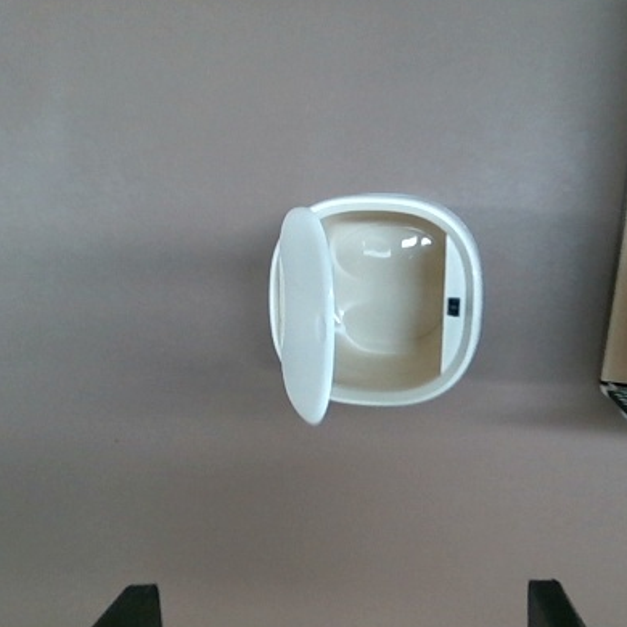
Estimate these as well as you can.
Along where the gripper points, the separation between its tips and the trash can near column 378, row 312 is 369 mm.
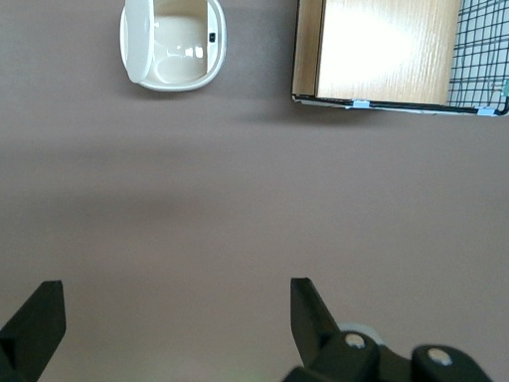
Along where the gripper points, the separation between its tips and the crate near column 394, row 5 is 307 mm.
